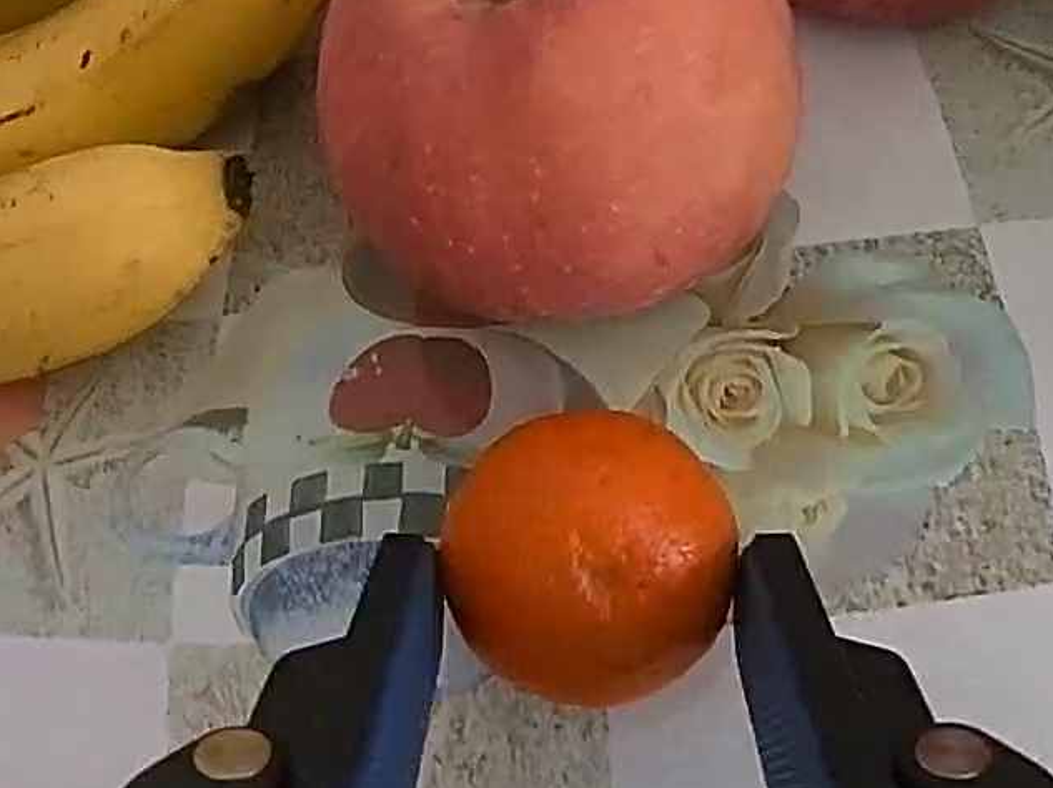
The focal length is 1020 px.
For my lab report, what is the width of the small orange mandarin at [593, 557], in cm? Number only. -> 4
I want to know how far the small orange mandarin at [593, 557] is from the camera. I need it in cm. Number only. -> 11
